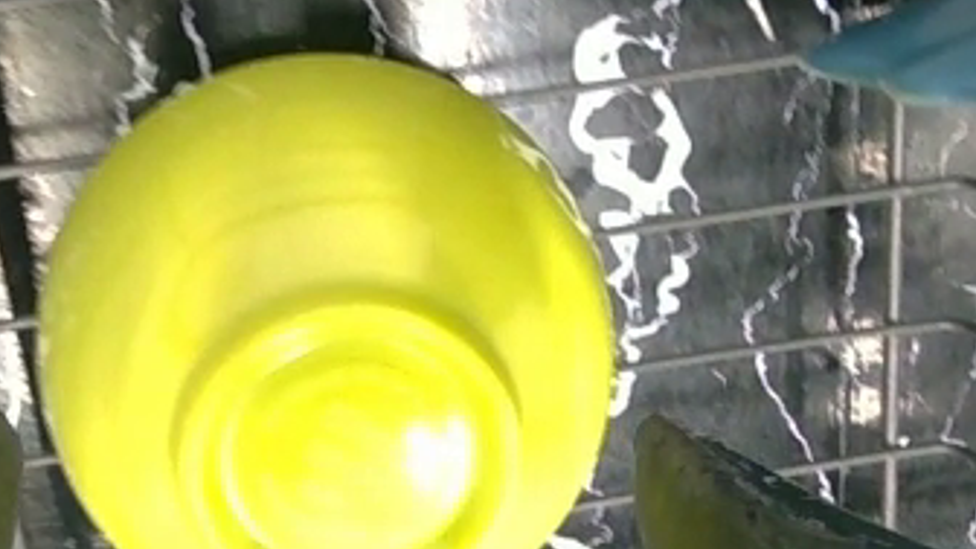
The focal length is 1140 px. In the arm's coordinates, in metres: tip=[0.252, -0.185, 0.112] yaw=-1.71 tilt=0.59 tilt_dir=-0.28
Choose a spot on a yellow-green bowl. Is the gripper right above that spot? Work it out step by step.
Yellow-green bowl: pixel (326, 341)
Going straight down, the gripper lands at: (322, 385)
Offset right in the image ≈ 0.000 m
Offset up in the image ≈ 0.006 m
Image right, in the arm's axes = (cos(yaw), sin(yaw)) = (cos(-1.71), sin(-1.71)) = (-0.139, -0.990)
Image up, in the arm's axes = (-sin(yaw), cos(yaw)) = (0.990, -0.139)
Move = offset right × image right + offset up × image up = 0.000 × (-0.139, -0.990) + 0.006 × (0.990, -0.139) = (0.006, -0.001) m
New position = tip + move = (0.252, -0.185) + (0.006, -0.001) = (0.258, -0.186) m
Distance to move = √(0.006² + (-0.001)²) = 0.006 m
Lined up (within 0.02 m)? 0.006 < 0.02, so yes
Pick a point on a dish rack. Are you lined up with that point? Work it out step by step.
Dish rack: pixel (823, 312)
Going straight down, the gripper lands at: (322, 385)
Offset right in the image ≈ 0.123 m
Offset up in the image ≈ -0.017 m, after correcting for the viewing angle (in raw pixels, the point is above the landing spot)
Image right, in the arm's axes = (cos(yaw), sin(yaw)) = (cos(-1.71), sin(-1.71)) = (-0.139, -0.990)
Image up, in the arm's axes = (-sin(yaw), cos(yaw)) = (0.990, -0.139)
Move = offset right × image right + offset up × image up = 0.123 × (-0.139, -0.990) + (-0.017) × (0.990, -0.139) = (-0.034, -0.119) m
New position = tip + move = (0.252, -0.185) + (-0.034, -0.119) = (0.218, -0.304) m
Distance to move = √((-0.034)² + (-0.119)²) = 0.124 m
Lined up (within 0.02 m)? 0.124 ≥ 0.02, so no
